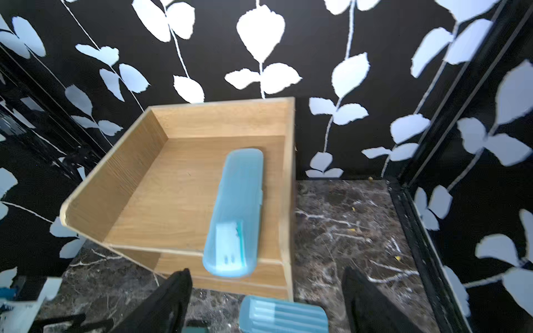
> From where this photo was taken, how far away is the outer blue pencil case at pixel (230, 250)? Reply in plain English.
It's about 24.9 centimeters away.
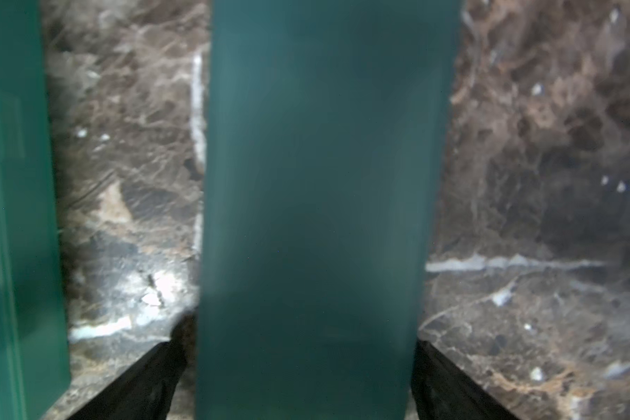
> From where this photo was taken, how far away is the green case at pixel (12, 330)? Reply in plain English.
It's about 7.5 centimeters away.
